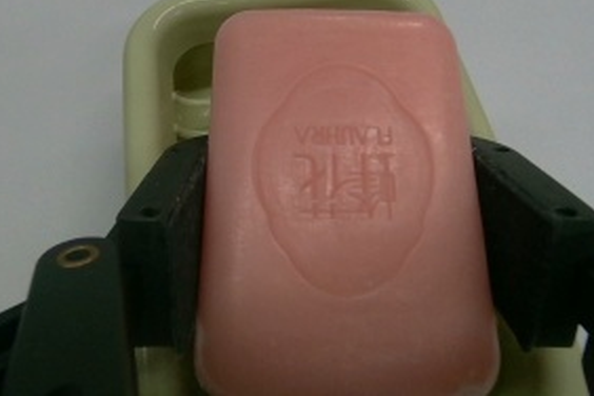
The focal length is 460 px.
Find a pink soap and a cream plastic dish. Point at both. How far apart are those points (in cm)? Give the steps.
Pink soap: at (346, 310), depth ≈ 7.3 cm
Cream plastic dish: at (167, 74), depth ≈ 11.7 cm
Offset in the image plane ≈ 6.0 cm
Depth offset = 11.7 - 7.3 = 4.4 cm
Total distance = √(offset in the image plane² + depth offset²) = √(6.0² + 4.4²) = 7.4 cm
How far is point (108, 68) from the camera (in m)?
0.148
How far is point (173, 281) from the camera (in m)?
0.070
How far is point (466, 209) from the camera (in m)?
0.081
